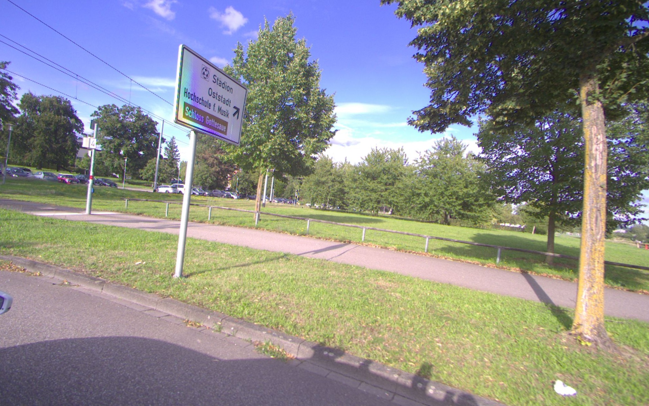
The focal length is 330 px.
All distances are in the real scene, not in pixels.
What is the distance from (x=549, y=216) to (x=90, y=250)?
1318 cm

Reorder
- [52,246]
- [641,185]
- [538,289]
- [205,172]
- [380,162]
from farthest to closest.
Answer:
[205,172] → [380,162] → [641,185] → [538,289] → [52,246]

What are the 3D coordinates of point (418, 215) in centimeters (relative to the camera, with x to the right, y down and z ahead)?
(1034, 37, 3721)

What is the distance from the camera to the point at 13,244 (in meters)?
6.07

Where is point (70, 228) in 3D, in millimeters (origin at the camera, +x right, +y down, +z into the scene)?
(-6444, 410, 8418)

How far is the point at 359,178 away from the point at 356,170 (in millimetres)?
1667

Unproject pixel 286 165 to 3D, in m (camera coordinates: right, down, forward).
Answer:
(-1.84, -2.13, 15.74)

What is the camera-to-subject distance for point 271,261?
7.71 meters

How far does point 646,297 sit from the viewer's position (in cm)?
833

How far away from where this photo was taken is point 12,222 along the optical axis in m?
8.52

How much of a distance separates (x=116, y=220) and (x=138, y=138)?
73.6 metres

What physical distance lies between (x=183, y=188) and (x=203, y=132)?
56.1 m

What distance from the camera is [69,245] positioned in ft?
21.4

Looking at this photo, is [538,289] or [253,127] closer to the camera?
[538,289]

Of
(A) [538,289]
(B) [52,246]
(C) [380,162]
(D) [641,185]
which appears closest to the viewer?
(B) [52,246]

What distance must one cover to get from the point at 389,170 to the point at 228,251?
37.4m

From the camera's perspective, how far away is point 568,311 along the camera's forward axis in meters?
5.76

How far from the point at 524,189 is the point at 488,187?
1345mm

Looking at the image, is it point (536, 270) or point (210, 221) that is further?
point (210, 221)

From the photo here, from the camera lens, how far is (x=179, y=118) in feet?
16.1

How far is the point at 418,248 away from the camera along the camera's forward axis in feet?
41.1

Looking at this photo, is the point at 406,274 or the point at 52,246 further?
the point at 406,274

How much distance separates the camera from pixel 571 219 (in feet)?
35.2
